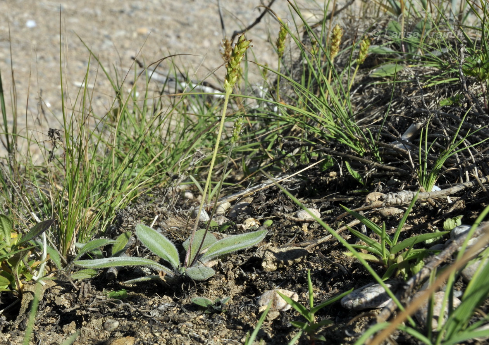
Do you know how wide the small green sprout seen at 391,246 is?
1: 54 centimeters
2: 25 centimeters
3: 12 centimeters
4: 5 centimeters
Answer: 4: 5 centimeters
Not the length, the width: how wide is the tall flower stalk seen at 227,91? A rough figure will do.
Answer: 1 centimeter
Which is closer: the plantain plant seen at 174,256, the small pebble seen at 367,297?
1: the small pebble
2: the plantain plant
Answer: 1: the small pebble
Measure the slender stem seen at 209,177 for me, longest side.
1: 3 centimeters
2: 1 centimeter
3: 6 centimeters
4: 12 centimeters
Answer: 4: 12 centimeters
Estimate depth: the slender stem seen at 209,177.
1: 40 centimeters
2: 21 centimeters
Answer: 1: 40 centimeters
